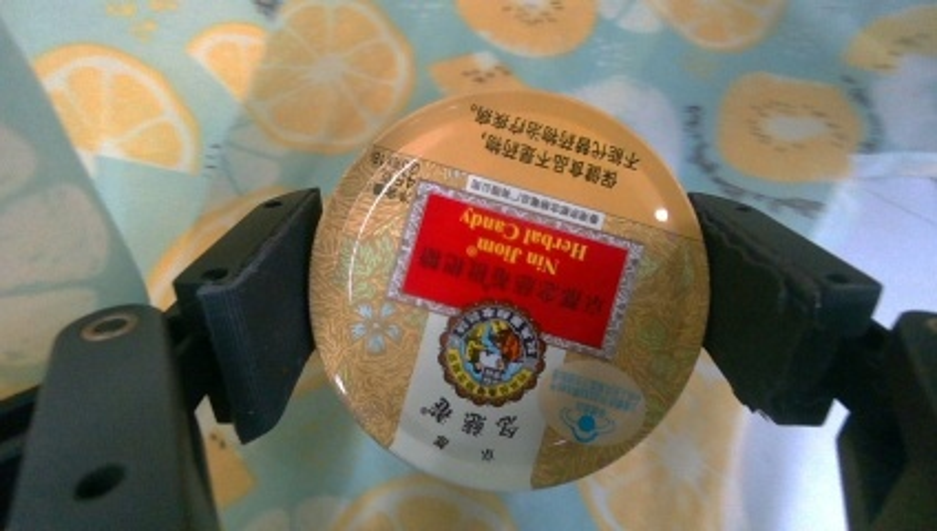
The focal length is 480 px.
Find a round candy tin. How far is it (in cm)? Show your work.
Location: (509, 288)
Edges: (496, 95), (522, 488)
Size in the image = √((522 − 496)² + (488 − 95)²) = 394 px
Real size ≈ 6.3 cm
Depth = focal length × real size ÷ size in the image = 480 × 6.3 ÷ 394 = 7.7 cm
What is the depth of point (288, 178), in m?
0.125
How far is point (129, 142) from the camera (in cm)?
12.3
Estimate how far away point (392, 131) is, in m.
0.077
